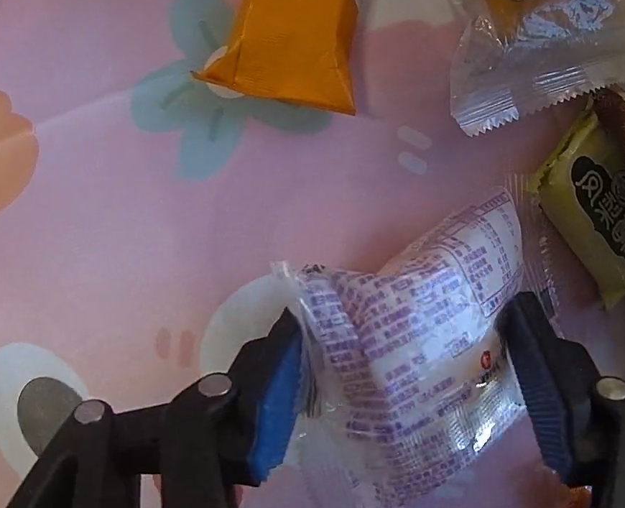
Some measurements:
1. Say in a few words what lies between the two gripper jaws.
a clear-and-white packet with purple print
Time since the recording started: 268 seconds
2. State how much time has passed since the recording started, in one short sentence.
268 seconds have passed since the recording started.
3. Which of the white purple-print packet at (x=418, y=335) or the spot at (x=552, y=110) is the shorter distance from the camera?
the white purple-print packet at (x=418, y=335)
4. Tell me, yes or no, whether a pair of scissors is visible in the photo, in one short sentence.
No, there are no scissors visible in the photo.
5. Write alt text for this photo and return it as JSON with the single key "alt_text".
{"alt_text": "A black gripper with blue pads closes around a white packet with purple print on a pink patterned surface, with other wrapped packets nearby."}
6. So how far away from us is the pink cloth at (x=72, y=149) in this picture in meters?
~0.145 m
